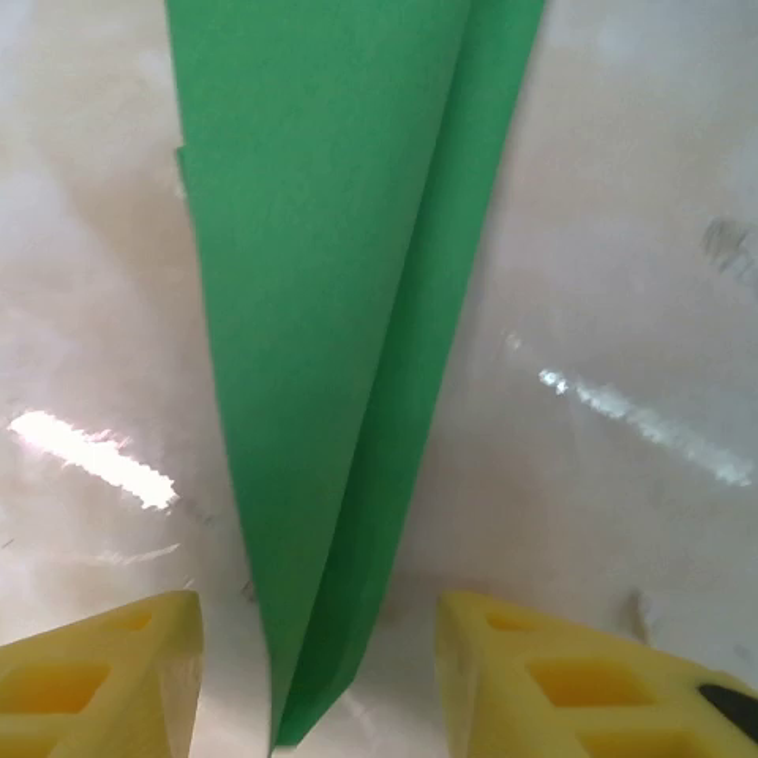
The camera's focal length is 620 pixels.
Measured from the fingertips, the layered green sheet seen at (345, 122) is 0.072 m away.
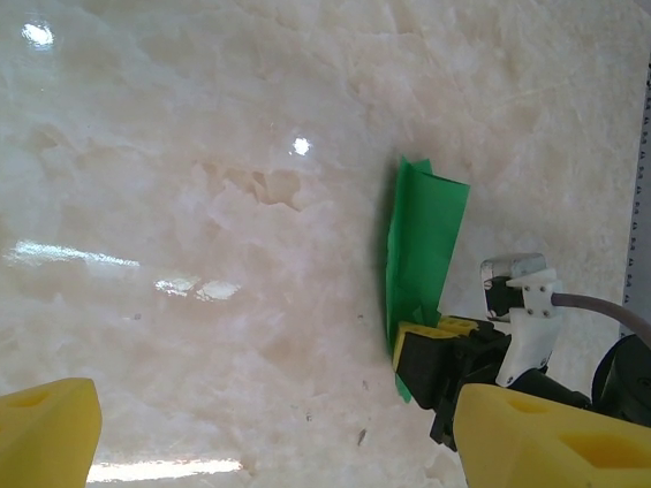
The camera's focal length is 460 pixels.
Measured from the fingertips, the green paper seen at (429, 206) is 0.311 m away.
